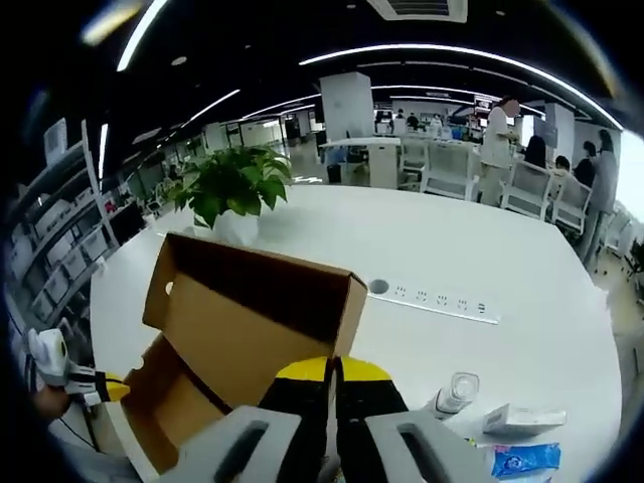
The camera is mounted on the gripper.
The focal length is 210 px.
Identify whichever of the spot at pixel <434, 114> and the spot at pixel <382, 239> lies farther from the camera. The spot at pixel <434, 114> is more distant.
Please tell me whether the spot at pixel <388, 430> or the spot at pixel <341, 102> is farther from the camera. The spot at pixel <341, 102> is deeper.
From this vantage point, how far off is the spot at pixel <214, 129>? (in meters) It's 4.62 m away.
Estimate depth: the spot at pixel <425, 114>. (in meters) Somewhere near 4.58 m.
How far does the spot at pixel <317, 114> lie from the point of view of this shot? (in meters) I'd say 4.80 m.
